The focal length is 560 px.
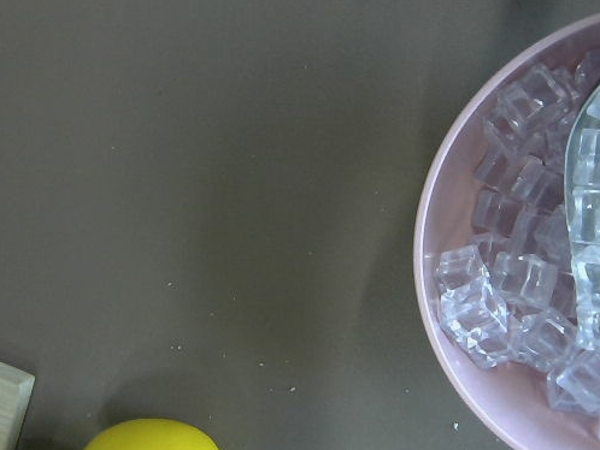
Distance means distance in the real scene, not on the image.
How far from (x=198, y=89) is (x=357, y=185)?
0.110 m

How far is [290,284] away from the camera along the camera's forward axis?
33.5cm

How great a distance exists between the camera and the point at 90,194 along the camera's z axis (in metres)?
0.342

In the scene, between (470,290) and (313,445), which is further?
(313,445)

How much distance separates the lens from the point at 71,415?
14.11 inches

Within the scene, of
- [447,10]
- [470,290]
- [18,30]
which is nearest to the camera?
[470,290]

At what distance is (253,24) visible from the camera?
32.1 centimetres

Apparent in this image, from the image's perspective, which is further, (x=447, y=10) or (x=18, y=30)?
(x=18, y=30)

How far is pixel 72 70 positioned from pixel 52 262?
0.120m

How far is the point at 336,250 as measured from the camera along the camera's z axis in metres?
0.330

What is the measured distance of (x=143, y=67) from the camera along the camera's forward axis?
33.0cm

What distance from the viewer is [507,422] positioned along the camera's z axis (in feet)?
0.805

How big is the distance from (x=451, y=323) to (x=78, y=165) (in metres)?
0.236

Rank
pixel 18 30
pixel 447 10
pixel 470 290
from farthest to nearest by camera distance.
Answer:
pixel 18 30
pixel 447 10
pixel 470 290

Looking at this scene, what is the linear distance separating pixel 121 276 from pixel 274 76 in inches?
6.06

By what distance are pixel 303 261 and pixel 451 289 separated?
0.317 feet

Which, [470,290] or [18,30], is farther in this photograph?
[18,30]

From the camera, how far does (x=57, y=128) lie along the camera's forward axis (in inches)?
13.39

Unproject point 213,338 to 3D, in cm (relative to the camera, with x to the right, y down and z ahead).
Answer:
(-5.3, 6.9, 34.3)

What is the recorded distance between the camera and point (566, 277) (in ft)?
0.859

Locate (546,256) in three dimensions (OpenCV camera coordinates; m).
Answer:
(0.118, 0.015, 0.266)

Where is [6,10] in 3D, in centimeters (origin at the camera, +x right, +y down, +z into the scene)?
(-17.9, -13.2, 33.5)

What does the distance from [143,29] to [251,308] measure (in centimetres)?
17.9
